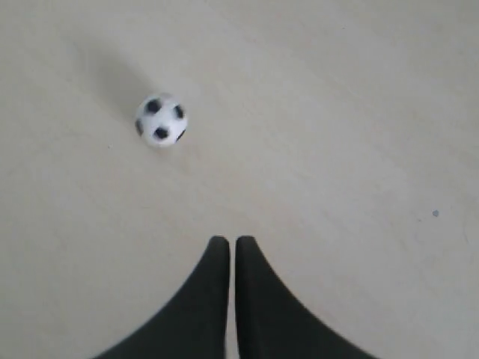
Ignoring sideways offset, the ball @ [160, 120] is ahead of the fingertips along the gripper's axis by 0.155 m.
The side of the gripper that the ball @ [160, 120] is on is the left.
